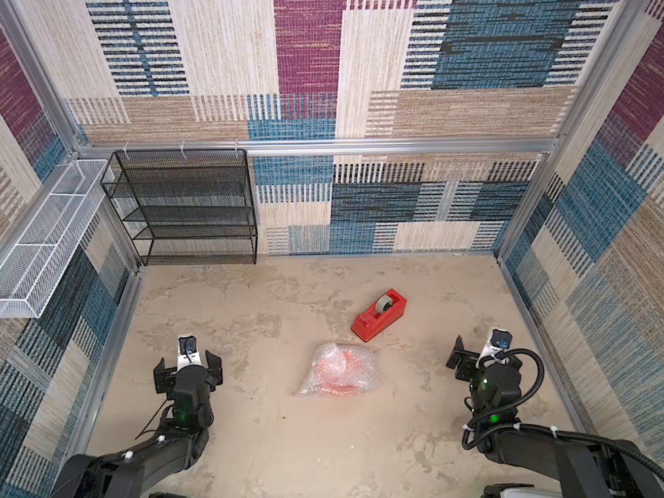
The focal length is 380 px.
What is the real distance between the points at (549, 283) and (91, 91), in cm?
122.6
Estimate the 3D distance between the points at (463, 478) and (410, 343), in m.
0.344
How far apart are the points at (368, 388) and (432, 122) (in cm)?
65.4
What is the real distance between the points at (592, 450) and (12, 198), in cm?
105.6
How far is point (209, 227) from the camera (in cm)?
117.5
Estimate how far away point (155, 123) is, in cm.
91.7
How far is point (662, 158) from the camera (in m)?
0.697
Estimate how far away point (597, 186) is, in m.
0.857
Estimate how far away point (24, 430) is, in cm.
78.0
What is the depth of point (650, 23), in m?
0.724
